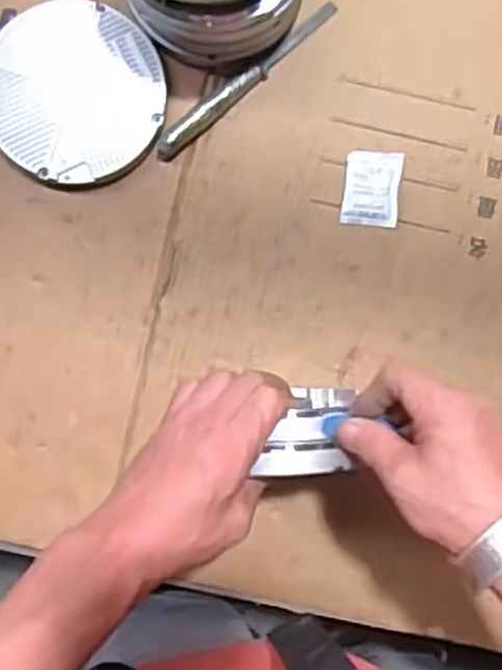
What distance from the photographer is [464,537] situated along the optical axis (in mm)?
404

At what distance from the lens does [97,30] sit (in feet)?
1.92

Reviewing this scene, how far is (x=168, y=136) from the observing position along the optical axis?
590 millimetres

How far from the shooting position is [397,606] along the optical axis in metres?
0.61

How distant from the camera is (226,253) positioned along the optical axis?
0.61m

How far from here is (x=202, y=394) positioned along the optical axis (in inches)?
19.02

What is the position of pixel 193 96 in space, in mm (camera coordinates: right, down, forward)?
(-45, -185, 606)

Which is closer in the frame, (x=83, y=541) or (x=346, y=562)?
(x=83, y=541)

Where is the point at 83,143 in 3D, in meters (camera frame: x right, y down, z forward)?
(-0.125, -0.143, 0.587)

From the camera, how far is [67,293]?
0.61 metres

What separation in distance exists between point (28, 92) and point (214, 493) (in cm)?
33.5

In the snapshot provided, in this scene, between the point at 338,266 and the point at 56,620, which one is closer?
the point at 56,620

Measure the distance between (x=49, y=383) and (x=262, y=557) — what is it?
0.676 ft

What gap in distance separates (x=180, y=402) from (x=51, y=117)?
24.7 cm

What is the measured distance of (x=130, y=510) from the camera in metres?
0.44

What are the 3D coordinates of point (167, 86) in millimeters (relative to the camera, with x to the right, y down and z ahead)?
(-64, -189, 592)

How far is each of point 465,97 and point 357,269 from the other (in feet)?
0.52

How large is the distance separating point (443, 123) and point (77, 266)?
0.30 m

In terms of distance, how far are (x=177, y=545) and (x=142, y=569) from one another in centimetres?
2.3

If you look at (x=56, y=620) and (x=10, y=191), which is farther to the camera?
(x=10, y=191)

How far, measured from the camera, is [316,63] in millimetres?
599
